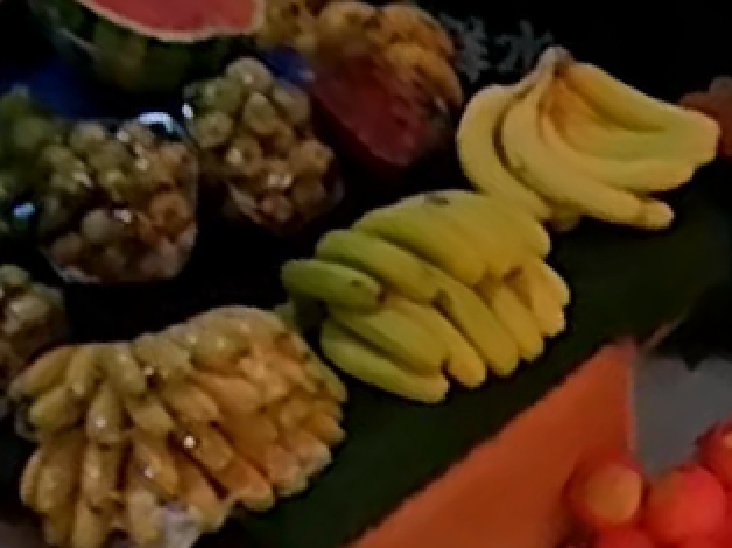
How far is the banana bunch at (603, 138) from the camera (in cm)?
171.6
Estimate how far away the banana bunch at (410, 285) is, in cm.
152.7
